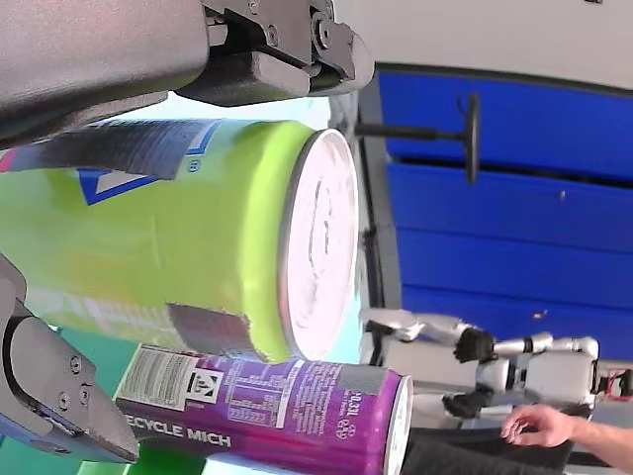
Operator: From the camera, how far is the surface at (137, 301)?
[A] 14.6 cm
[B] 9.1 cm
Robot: [A] 14.6 cm
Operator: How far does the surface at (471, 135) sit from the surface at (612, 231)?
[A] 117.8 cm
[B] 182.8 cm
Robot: [A] 117.8 cm
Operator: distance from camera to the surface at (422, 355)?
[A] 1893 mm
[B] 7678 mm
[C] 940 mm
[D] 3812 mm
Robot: [D] 3812 mm
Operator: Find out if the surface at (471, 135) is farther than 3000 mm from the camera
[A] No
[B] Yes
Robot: [A] No
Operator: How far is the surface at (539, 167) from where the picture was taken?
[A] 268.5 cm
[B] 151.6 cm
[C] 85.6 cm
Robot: [A] 268.5 cm
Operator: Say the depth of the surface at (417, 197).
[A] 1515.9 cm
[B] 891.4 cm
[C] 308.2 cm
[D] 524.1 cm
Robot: [C] 308.2 cm
